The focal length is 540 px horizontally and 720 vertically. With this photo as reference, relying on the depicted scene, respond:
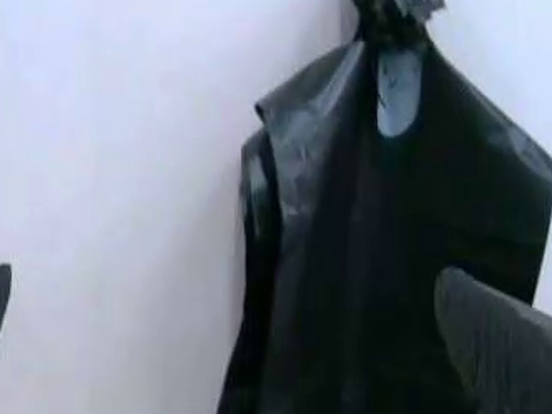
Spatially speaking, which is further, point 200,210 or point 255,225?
point 200,210

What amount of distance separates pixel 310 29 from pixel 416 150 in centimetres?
12.8

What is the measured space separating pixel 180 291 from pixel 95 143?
135mm

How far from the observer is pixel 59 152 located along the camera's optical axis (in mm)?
482

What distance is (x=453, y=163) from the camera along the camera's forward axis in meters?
0.530

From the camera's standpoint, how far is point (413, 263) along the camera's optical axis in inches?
21.22

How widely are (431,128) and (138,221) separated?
0.908 feet

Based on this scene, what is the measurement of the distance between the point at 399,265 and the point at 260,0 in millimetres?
226

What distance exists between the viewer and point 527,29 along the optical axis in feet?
1.899

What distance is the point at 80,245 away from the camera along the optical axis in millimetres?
496

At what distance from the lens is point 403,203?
20.89 inches

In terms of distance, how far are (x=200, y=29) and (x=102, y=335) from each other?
0.239 metres

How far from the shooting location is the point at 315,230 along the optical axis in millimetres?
472

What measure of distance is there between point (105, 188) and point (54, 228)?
2.26 inches

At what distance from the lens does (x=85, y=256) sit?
0.498 metres

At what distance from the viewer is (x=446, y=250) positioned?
21.14 inches

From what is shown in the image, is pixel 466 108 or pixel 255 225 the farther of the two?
pixel 466 108

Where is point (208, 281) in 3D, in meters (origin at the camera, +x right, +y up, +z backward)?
(-0.067, -0.056, -0.532)

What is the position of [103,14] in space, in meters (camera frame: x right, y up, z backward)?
(-0.154, 0.130, -0.480)

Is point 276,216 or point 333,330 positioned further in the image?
point 333,330

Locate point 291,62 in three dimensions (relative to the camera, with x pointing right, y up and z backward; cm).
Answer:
(1.2, 10.0, -52.7)
